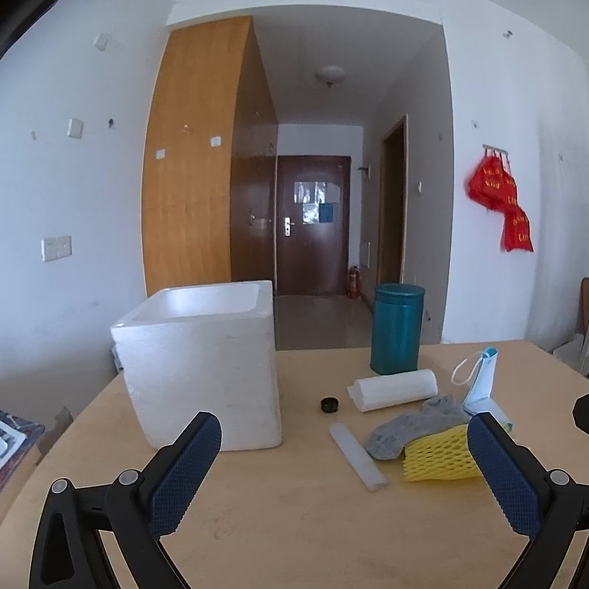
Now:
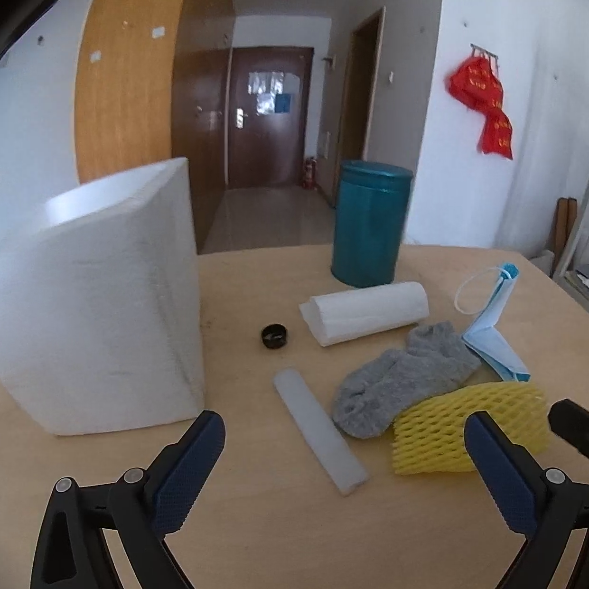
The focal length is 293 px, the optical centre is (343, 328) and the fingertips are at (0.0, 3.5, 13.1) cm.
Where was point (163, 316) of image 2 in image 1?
[272, 375]
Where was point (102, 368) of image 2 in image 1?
[223, 401]
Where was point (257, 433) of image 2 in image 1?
[318, 456]
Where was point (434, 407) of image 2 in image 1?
[430, 439]
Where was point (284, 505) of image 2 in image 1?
[331, 494]
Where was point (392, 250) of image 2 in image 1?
[414, 349]
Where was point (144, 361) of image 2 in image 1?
[254, 401]
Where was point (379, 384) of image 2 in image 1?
[396, 429]
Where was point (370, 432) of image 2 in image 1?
[389, 455]
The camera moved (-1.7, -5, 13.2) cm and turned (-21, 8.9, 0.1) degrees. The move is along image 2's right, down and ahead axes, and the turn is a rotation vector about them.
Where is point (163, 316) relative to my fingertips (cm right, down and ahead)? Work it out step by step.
Same point in image 1: (272, 375)
Lens distortion: too large to triangulate
Depth ~ 13.5 cm
Right of the camera ~ -9.6 cm
Down from the camera ~ -0.6 cm
Offset = (right, down, depth) - fingertips = (-9.6, -0.6, 13.5) - (0.0, 3.5, 13.1) = (-9.6, -4.1, 0.4) cm
If I closed now, would that point be between the fingertips? no
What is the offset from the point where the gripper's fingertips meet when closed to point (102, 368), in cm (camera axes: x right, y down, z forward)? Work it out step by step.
Same point in image 1: (223, 401)
Lens distortion: large, but it mostly cancels out here
Without the rotation = (223, 401) rotated by (21, -8.9, -0.1) degrees = (169, 293)
Parallax in y = 293 - 368 = -75 px
Pixels from centre = 293 - 328 = -35 px
Depth = (focal length * move down - pixels from centre * move ahead) / parallax = (293 * (-5) - (-35) * 13.2) / (-75) = (-1465 - (-462)) / (-75) = -1003 / (-75) = 13.4 cm
Right of the camera ~ -14.9 cm
Down from the camera ~ 2.4 cm
Offset = (right, down, depth) - fingertips = (-14.9, 2.4, 13.4) - (0.0, 3.5, 13.1) = (-14.9, -1.1, 0.3) cm
If I closed now, would that point be between the fingertips? no
